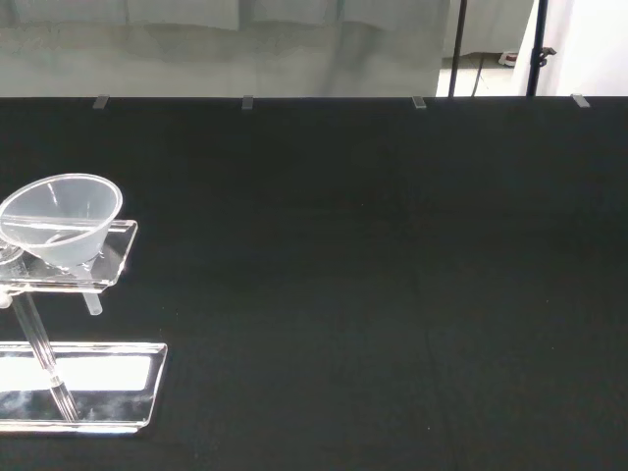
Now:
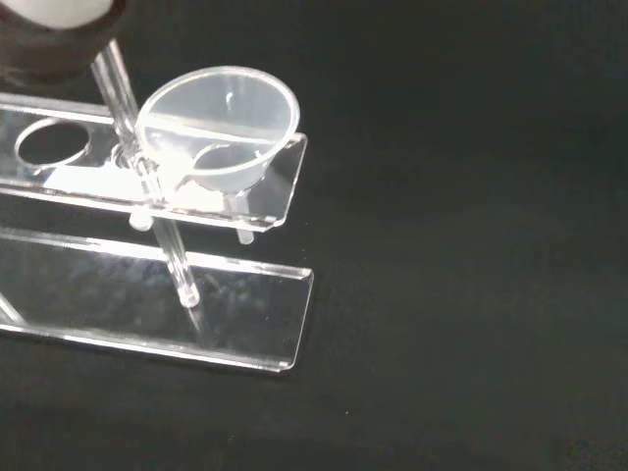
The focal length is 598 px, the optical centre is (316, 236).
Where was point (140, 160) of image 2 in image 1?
[1, 250]
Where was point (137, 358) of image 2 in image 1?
[6, 437]
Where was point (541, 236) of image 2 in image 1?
[354, 296]
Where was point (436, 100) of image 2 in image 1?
[271, 202]
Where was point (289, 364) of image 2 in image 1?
[145, 423]
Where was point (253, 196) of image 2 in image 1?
[95, 270]
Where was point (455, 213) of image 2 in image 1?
[287, 286]
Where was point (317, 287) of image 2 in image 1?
[171, 356]
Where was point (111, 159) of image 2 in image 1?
out of view
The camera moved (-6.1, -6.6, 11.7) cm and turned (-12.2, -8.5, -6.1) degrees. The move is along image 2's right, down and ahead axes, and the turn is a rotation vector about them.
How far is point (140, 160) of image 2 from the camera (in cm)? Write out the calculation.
In image 1: (1, 250)
Lens distortion: small
Without the rotation = (1, 250) rotated by (12.2, 8.5, 6.1) degrees = (108, 97)
Disparity in y = 97 − 160 = -63 px
Pixels from centre = 97 − 236 = -139 px
Depth = (focal length × move down − pixels from centre × move ahead) ÷ disparity = (598 × (-6.6) − (-139) × 11.7) ÷ (-63) = (-3946.8 − (-1626.3)) ÷ (-63) = -2320.5 ÷ (-63) = 36.8 cm
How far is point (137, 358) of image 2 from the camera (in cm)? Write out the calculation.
In image 1: (6, 437)
Lens distortion: small
Without the rotation = (6, 437) rotated by (12.2, 8.5, 6.1) degrees = (110, 269)
Disparity in y = 269 − 358 = -89 px
Pixels from centre = 269 − 236 = 33 px
Depth = (focal length × move down − pixels from centre × move ahead) ÷ disparity = (598 × (-6.6) − 33 × 11.7) ÷ (-89) = (-3946.8 − 386.1) ÷ (-89) = -4332.9 ÷ (-89) = 48.7 cm
